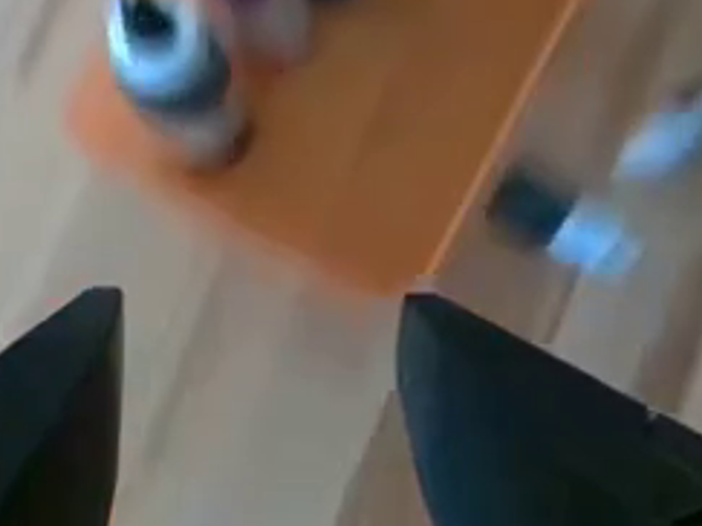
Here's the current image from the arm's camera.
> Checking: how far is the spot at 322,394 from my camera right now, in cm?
34.0cm, roughly.
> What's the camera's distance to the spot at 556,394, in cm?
Maybe 8.4cm.
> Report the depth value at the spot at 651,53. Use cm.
Close to 35.7cm.
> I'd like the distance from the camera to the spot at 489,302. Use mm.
Roughly 343mm from the viewpoint.
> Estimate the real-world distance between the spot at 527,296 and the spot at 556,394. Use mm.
Around 263mm, point to point.
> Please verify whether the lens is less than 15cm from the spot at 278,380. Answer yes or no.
No.
